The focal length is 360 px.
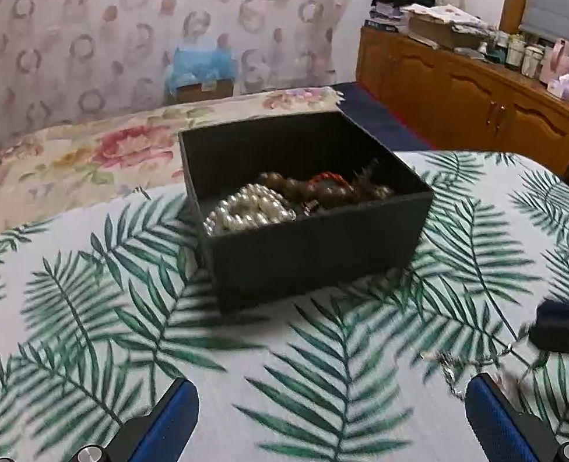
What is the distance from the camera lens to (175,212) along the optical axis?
26.4cm

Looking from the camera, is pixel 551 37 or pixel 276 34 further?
pixel 276 34

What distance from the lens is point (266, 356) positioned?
17.1 cm

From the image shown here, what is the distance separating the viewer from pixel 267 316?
191mm

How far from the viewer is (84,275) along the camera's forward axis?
0.215m

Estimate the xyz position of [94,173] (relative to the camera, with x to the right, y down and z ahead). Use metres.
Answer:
(-0.533, -0.175, 0.899)

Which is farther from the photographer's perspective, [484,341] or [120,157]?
[120,157]

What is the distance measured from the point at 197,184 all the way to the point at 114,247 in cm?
7.7

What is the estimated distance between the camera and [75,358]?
6.57 inches

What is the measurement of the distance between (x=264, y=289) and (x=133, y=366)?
0.082m

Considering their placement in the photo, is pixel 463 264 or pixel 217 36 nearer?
pixel 463 264

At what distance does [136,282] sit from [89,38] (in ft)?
6.310

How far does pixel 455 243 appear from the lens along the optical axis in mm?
241

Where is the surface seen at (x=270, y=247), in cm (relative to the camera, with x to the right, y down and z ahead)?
(-0.7, 0.8, 17.1)

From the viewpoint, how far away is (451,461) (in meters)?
0.124

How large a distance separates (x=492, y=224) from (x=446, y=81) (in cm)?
150.7

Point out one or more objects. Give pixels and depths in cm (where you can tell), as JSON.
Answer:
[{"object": "ring-patterned curtain", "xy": [147, 2]}, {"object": "wooden cabinet", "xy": [480, 101], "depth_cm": 130.6}, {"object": "floral quilt", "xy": [101, 154], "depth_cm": 99.3}]

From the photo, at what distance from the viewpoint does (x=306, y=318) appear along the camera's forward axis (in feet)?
0.625
